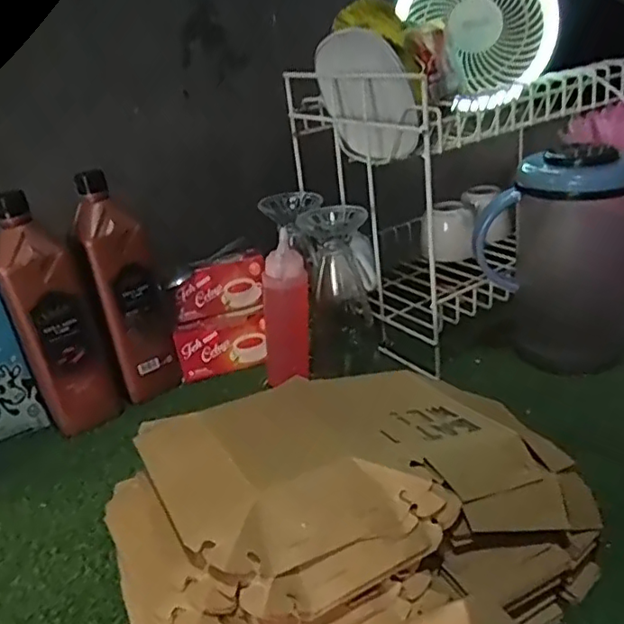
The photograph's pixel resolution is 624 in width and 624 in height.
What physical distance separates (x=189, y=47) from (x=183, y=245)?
2.055 ft

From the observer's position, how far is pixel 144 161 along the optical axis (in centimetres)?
175.0

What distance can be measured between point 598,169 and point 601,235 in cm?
15.3

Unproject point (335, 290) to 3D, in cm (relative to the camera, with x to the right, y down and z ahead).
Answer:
(2.8, -2.5, 72.5)

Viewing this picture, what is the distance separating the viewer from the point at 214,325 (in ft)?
2.403

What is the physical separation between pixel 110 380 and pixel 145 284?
0.116 m

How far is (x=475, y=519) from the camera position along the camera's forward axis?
39.5 cm

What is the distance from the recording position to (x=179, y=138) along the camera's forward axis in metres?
1.662

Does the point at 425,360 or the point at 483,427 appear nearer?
the point at 483,427

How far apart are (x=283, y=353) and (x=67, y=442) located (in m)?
0.257

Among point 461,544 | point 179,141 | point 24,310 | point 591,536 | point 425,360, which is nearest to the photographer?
point 461,544

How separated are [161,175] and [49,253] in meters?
1.170

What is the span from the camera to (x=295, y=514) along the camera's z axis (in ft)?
1.207

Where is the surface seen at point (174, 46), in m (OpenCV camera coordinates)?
(-0.428, -0.826, 1.903)

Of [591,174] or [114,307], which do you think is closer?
[591,174]

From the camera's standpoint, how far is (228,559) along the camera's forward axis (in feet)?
1.104

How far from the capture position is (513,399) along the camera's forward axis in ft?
2.264

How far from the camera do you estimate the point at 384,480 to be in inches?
15.44

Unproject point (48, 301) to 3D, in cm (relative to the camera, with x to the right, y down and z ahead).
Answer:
(-27.0, -1.1, 62.6)

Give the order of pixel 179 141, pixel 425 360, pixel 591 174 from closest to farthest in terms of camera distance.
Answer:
pixel 591 174, pixel 425 360, pixel 179 141

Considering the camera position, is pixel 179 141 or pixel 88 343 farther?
pixel 179 141

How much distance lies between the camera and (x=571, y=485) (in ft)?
1.458

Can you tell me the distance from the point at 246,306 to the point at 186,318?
7.6 centimetres
